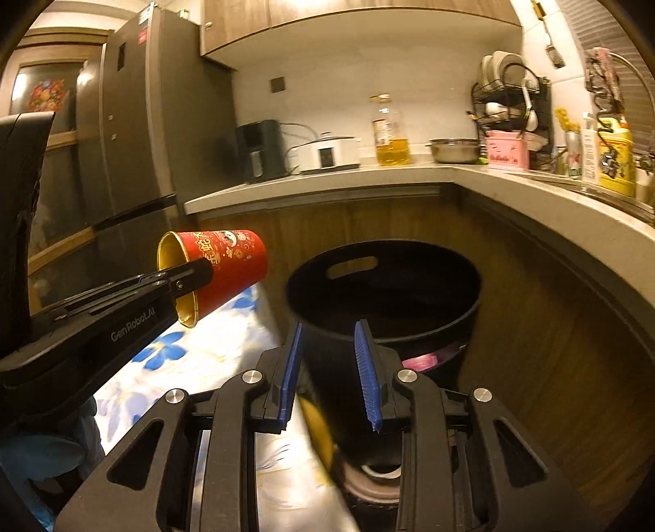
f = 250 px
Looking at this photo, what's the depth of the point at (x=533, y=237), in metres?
0.31 m
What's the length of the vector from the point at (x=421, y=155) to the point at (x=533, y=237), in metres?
1.01 m
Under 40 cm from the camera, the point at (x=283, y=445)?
Yes
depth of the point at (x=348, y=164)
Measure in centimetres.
99 cm
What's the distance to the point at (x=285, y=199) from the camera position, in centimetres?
83 cm
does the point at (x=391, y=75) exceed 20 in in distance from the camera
Yes
